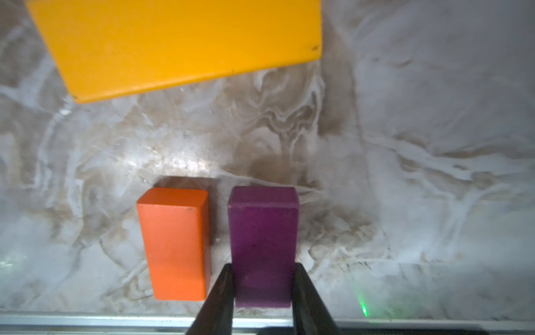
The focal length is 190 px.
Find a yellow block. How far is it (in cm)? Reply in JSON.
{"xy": [125, 47], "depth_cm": 6.2}
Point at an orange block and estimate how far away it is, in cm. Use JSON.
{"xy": [171, 210], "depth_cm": 8.6}
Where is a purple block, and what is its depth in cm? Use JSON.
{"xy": [262, 208], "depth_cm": 7.4}
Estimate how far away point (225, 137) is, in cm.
8.9
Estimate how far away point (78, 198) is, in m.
0.10
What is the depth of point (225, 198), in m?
0.10
